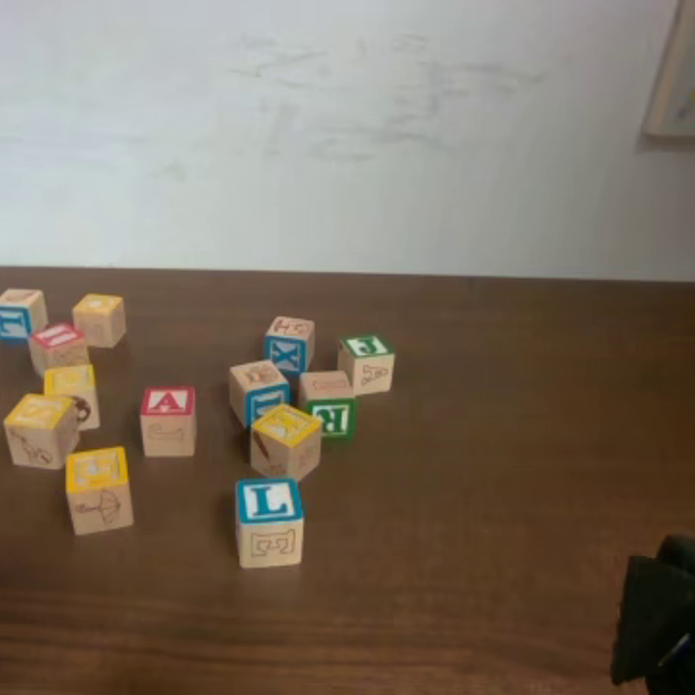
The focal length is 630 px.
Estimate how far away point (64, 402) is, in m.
0.371
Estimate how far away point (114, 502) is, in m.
0.320
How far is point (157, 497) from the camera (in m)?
0.350
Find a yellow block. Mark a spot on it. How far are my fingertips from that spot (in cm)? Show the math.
Where the fingertips would meet: at (263, 575), depth ≈ 9.5 cm
Yellow block: at (97, 470), depth ≈ 32.2 cm
Forward = object depth - fingertip depth = 32.2 - 9.5 = 22.7 cm
Right of the fingertips ≈ -8.6 cm
Down from the fingertips ≈ 2.9 cm
Total distance = sqrt(forward^2 + right^2 + down^2) = sqrt(22.7^2 + (-8.6)^2 + 2.9^2) = 24.4 cm
